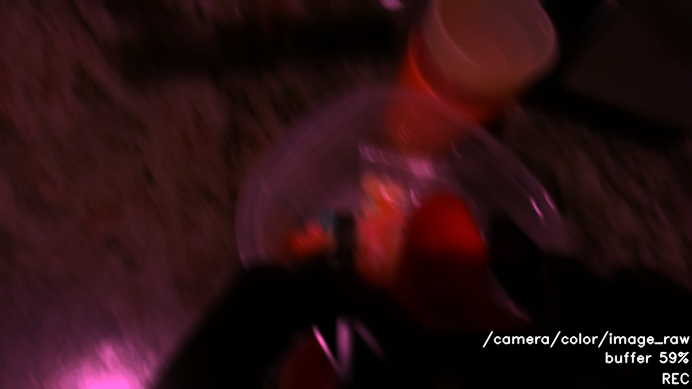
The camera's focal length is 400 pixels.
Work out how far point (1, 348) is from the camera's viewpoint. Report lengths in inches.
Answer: About 8.3 inches from the camera.
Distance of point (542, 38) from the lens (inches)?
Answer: Its depth is about 9.2 inches.
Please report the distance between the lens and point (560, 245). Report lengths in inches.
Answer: Depth: 8.5 inches.
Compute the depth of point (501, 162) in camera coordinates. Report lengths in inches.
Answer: 9.6 inches.
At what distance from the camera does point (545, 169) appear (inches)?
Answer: 13.9 inches.
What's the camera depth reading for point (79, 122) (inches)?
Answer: Roughly 10.3 inches from the viewpoint.
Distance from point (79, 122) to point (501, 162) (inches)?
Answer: Around 10.8 inches.
